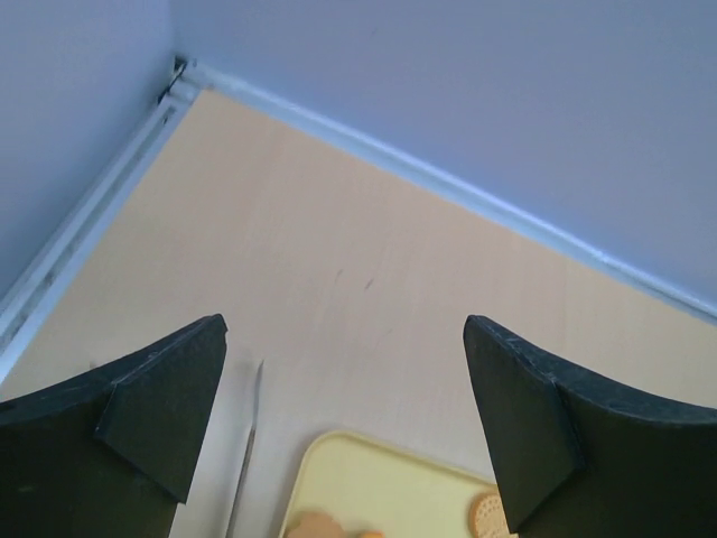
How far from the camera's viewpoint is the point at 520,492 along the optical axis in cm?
10.0

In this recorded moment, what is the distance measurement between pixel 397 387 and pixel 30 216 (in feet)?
1.20

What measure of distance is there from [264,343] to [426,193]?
28.4cm

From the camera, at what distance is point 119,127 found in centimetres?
46.8

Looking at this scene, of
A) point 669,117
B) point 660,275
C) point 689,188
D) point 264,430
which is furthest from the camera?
point 660,275

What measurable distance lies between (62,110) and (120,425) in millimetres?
389

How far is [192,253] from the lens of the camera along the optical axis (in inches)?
16.62

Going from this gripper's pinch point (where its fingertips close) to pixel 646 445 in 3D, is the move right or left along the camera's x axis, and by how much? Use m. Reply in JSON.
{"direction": "right", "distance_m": 0.042}

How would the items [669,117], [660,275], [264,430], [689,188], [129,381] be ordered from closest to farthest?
1. [129,381]
2. [264,430]
3. [669,117]
4. [689,188]
5. [660,275]

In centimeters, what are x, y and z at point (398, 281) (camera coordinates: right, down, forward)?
(4.0, 0.7, 48.6)

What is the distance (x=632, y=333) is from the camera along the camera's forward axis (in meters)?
0.58

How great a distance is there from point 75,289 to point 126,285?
0.128ft

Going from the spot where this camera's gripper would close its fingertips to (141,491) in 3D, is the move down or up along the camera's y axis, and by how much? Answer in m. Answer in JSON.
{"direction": "down", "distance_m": 0.031}

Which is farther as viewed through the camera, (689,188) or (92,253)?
(689,188)

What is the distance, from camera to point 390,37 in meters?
0.45

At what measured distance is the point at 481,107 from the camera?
0.49m

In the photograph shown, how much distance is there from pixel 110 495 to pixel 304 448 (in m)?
0.32

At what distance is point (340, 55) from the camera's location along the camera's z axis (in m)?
0.48

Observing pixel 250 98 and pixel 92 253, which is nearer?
pixel 92 253

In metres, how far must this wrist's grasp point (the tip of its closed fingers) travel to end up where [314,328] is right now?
0.29

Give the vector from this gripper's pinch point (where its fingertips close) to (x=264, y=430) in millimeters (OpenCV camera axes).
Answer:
(-77, 118, 226)

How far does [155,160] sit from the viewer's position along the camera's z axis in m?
0.45

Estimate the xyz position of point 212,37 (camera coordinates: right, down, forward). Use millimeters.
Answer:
(-172, -273, 499)

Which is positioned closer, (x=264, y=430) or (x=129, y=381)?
(x=129, y=381)

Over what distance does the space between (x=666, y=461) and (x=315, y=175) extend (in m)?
0.49

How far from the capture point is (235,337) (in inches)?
15.80

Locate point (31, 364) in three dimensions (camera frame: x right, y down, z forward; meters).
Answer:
(-0.259, 0.070, 0.341)
